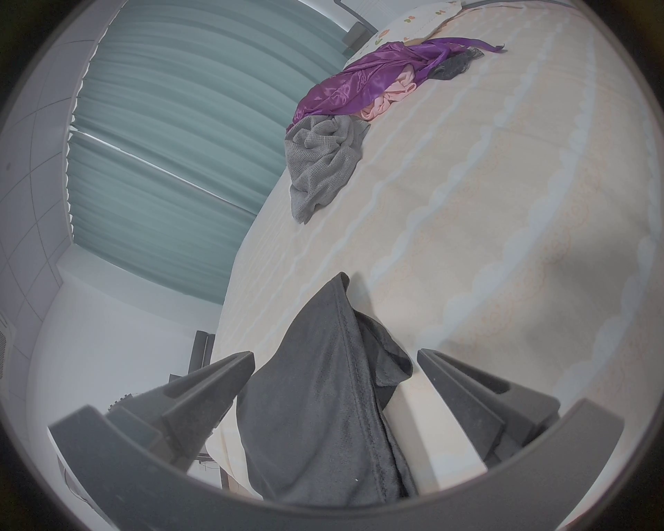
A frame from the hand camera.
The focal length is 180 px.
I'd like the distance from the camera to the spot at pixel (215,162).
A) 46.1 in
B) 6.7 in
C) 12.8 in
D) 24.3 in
A) 46.1 in
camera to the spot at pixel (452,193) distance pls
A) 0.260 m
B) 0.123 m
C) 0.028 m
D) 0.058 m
B) 0.123 m
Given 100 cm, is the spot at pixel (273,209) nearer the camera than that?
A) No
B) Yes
B) Yes
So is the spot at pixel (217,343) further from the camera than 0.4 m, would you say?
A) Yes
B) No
A) Yes
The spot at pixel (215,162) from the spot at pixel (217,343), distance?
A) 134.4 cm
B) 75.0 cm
A) 134.4 cm
